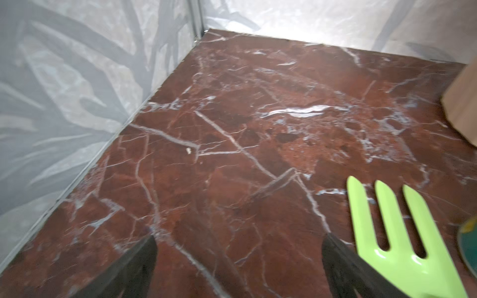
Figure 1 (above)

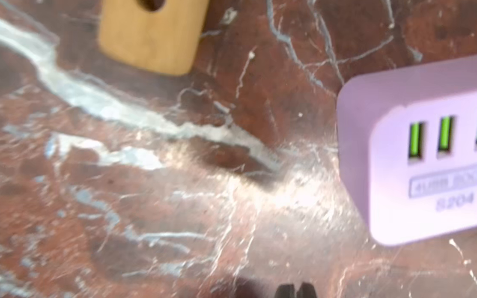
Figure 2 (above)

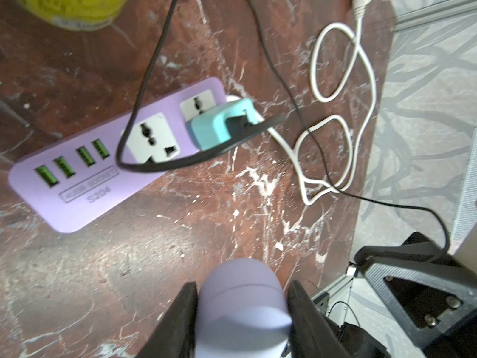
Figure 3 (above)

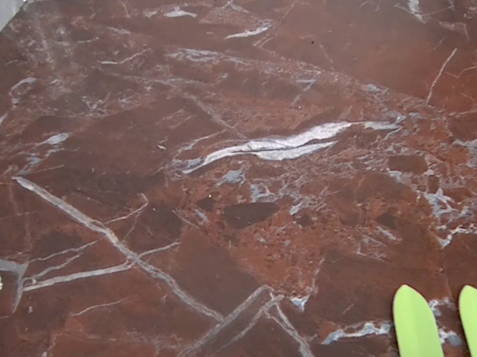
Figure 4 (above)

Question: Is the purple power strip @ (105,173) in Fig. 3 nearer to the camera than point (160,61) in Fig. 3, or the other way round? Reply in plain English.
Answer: Between point (160,61) in Fig. 3 and the purple power strip @ (105,173) in Fig. 3, the one more in the foreground is the purple power strip @ (105,173) in Fig. 3.

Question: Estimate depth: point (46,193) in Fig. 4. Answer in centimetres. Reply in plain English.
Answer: The photo places point (46,193) in Fig. 4 at a depth of 24.0cm.

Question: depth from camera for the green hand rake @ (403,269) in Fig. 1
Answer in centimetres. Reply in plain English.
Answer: Relative to the camera, the green hand rake @ (403,269) in Fig. 1 sits at a depth of 13.1cm.

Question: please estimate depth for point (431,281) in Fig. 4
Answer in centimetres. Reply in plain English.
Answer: From the look of it, point (431,281) in Fig. 4 is 19.8cm from the camera.

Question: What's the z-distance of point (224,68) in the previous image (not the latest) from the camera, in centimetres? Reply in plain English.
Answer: Measured from the camera, point (224,68) in the previous image (not the latest) is 22.1cm away.

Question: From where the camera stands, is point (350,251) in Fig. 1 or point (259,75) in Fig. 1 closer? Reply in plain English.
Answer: Checking point (350,251) in Fig. 1 against point (259,75) in Fig. 1, the one with less depth is point (350,251) in Fig. 1.

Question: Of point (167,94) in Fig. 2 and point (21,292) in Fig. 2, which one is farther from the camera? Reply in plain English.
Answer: Comparing point (167,94) in Fig. 2 and point (21,292) in Fig. 2, the more distant object is point (21,292) in Fig. 2.

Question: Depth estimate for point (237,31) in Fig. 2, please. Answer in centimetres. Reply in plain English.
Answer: Seen from the camera, point (237,31) in Fig. 2 lies at a depth of 9.4cm.

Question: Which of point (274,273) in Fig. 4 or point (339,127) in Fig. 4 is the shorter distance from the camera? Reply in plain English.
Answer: When point (274,273) in Fig. 4 and point (339,127) in Fig. 4 are compared by distance to the camera, the closer is point (274,273) in Fig. 4.

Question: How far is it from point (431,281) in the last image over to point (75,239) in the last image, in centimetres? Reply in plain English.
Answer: The distance separating point (431,281) in the last image and point (75,239) in the last image is roughly 16.7cm.

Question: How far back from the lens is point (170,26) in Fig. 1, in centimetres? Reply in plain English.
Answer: The photo places point (170,26) in Fig. 1 at a depth of 34.0cm.

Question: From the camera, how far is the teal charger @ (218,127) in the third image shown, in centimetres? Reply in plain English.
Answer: From the lens, the teal charger @ (218,127) in the third image shown is about 14.0cm away.

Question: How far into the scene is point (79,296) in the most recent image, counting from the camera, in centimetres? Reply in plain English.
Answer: The depth of point (79,296) in the most recent image is 19.9cm.

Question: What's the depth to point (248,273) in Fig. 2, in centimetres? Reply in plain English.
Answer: The distance from the camera to point (248,273) in Fig. 2 is 14.0cm.

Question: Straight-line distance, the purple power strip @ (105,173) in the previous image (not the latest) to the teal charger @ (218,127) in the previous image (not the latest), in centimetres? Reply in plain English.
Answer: The actual distance between the purple power strip @ (105,173) in the previous image (not the latest) and the teal charger @ (218,127) in the previous image (not the latest) is close to 8.2cm.

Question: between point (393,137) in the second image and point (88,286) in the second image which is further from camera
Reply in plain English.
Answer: When point (393,137) in the second image and point (88,286) in the second image are compared by camera distance, the farther is point (88,286) in the second image.

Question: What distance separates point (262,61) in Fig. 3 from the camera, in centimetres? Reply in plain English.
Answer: The range from the camera to point (262,61) in Fig. 3 is 25.5cm.

